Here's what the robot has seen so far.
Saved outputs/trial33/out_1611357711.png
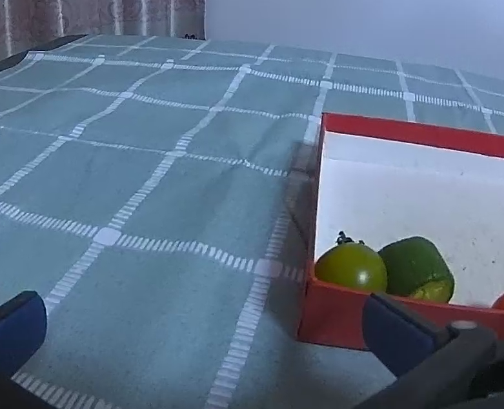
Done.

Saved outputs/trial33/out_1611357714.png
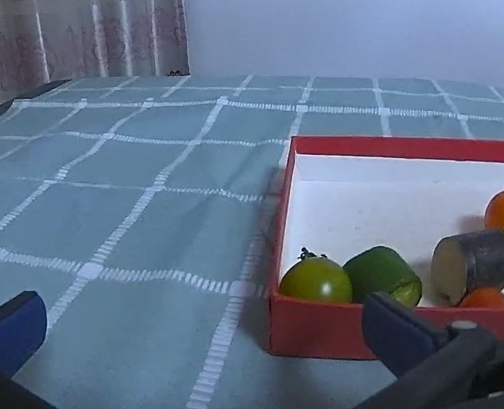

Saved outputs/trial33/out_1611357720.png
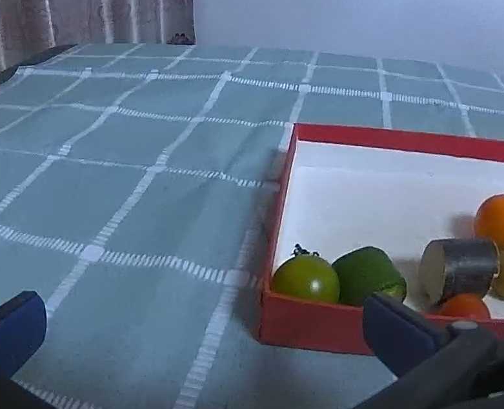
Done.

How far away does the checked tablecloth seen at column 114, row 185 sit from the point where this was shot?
~33.7 cm

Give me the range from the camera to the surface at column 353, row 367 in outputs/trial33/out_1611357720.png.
~20.8 cm

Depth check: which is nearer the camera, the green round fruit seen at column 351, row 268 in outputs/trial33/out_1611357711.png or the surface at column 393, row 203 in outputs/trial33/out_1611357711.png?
the green round fruit seen at column 351, row 268 in outputs/trial33/out_1611357711.png

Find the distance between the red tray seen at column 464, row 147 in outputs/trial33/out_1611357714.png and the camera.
~34.0 cm

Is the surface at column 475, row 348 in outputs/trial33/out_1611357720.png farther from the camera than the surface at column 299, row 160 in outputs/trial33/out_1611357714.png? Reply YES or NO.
NO

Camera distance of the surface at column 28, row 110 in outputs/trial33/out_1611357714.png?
~57.2 cm

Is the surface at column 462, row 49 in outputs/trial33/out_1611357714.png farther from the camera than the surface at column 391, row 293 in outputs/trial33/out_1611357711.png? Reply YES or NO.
YES

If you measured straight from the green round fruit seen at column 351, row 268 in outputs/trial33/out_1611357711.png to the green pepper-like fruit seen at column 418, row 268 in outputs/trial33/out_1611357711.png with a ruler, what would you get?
~3.3 cm

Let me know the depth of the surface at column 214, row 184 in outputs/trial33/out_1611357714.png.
~35.4 cm

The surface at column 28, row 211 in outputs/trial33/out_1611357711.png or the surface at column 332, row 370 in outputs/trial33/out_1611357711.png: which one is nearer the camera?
the surface at column 332, row 370 in outputs/trial33/out_1611357711.png

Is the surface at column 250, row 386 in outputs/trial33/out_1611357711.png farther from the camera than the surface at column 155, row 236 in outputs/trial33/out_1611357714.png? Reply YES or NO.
NO

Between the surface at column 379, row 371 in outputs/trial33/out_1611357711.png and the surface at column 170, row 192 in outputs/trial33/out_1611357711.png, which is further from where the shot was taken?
the surface at column 170, row 192 in outputs/trial33/out_1611357711.png

